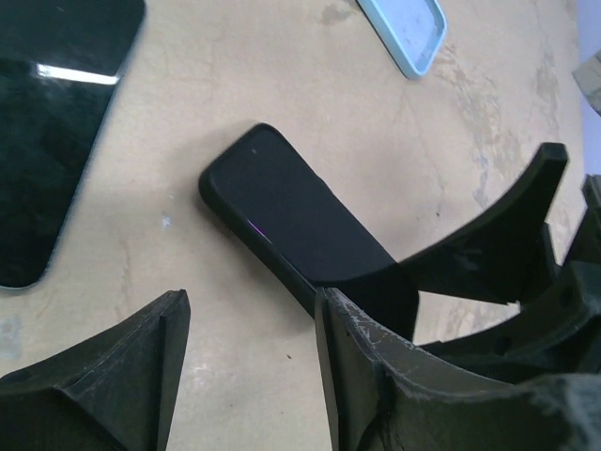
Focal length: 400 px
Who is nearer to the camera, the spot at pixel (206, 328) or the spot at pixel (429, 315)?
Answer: the spot at pixel (206, 328)
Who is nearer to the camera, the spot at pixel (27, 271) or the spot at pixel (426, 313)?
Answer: the spot at pixel (27, 271)
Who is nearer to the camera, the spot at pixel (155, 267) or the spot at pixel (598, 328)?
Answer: the spot at pixel (598, 328)
